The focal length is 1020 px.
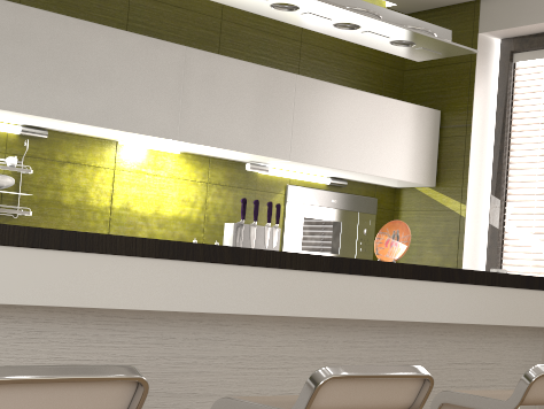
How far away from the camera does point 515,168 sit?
5.50 meters

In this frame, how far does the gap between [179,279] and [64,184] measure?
76.0 inches

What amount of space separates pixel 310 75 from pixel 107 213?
56.5 inches

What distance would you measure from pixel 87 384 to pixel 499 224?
12.6ft

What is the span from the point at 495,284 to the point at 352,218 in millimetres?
2050

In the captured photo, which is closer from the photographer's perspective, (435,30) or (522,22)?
(435,30)

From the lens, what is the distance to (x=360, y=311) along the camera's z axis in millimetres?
3295

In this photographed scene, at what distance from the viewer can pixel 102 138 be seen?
477 cm

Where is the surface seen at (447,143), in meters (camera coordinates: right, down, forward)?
(0.98, -0.35, 5.66)

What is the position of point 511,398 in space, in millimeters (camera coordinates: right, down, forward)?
(698, 565, 2912)

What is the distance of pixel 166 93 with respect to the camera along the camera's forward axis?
4596mm

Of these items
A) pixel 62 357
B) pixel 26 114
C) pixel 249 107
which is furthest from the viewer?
pixel 249 107

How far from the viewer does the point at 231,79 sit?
481 centimetres

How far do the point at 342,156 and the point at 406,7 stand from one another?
1168 millimetres

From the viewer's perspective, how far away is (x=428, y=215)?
18.7 ft

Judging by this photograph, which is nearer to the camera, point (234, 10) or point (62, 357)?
point (62, 357)

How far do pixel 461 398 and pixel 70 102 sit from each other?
6.98 ft

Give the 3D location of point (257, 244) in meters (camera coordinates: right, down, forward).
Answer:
(-0.07, 0.20, 5.13)

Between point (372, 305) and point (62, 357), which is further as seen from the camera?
point (372, 305)

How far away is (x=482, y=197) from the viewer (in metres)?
5.58

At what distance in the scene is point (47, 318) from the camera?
2853 mm

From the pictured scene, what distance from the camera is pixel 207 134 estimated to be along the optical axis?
473cm

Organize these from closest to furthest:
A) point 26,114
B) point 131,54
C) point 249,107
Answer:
point 26,114 → point 131,54 → point 249,107
